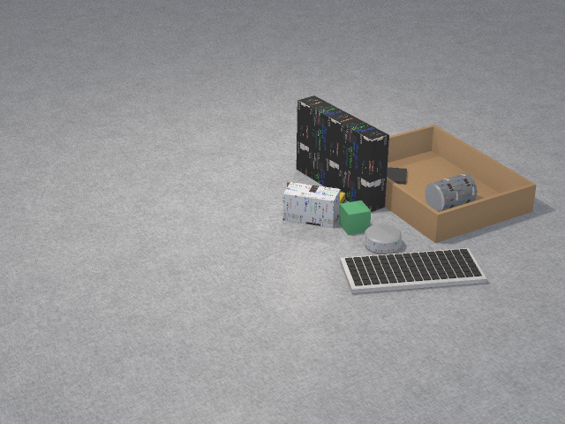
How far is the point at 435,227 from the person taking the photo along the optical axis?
248.8 centimetres

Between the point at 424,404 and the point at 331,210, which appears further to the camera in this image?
the point at 331,210

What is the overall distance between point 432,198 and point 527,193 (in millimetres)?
228

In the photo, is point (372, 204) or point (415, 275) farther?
point (372, 204)

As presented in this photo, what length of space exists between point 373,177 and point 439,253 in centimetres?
26.7

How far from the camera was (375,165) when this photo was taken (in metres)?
2.572

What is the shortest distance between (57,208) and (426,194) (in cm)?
90.2

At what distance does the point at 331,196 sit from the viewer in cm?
254.5

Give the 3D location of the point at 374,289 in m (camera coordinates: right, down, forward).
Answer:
(0.198, 0.166, 2.319)

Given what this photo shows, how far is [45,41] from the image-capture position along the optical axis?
363.9 centimetres

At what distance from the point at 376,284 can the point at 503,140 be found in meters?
0.861

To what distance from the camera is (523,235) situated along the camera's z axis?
8.335 feet

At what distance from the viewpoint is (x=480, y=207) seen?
2534mm

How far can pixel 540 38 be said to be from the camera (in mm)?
3710

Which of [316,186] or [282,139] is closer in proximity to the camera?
[316,186]

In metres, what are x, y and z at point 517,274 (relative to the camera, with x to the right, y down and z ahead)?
(0.522, 0.138, 2.392)

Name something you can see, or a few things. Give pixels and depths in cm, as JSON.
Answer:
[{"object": "box", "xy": [342, 152], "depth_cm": 263.9}, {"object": "can", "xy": [382, 238], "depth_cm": 245.2}]

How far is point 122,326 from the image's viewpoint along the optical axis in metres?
2.206
